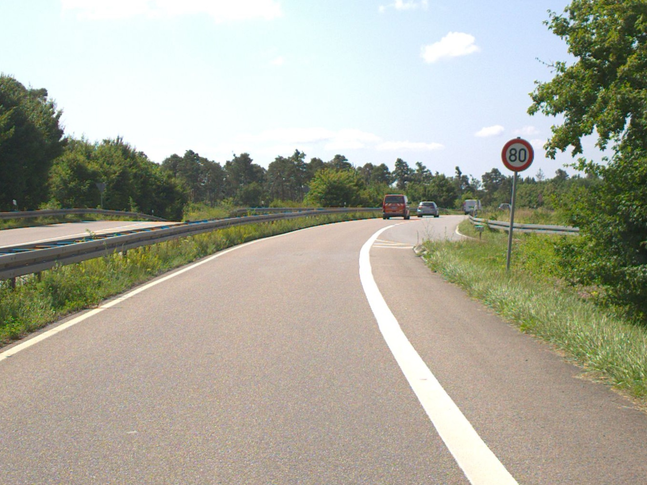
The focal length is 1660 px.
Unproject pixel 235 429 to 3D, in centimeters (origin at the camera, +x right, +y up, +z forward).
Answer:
(-59, -123, 1098)

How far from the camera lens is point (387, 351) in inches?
654

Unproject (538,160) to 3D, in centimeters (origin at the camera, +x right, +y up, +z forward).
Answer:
(385, 146, 2986)

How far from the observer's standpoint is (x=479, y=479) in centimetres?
906

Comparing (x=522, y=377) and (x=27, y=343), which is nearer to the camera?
(x=522, y=377)

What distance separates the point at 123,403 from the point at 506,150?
61.1ft

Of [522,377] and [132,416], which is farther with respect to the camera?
[522,377]

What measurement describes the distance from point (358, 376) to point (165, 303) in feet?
30.2

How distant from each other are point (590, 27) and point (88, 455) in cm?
1518

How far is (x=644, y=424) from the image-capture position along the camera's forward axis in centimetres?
1154

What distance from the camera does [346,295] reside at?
25.7 metres

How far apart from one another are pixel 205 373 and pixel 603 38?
10286 millimetres

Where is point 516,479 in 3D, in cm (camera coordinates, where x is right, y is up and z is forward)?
(106, -129, 913)

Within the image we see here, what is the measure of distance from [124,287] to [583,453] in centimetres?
1601

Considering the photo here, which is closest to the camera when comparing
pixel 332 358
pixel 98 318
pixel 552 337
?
pixel 332 358

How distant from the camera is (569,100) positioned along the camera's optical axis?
22.4 meters

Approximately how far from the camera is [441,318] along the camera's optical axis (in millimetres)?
21313

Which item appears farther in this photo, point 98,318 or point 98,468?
point 98,318

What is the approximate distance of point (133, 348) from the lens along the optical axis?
54.0ft

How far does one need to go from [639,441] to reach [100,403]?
3.92 metres

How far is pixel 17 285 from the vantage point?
1944cm

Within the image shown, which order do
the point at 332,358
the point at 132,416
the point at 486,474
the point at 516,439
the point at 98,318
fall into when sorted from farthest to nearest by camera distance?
1. the point at 98,318
2. the point at 332,358
3. the point at 132,416
4. the point at 516,439
5. the point at 486,474

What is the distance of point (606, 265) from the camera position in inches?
843
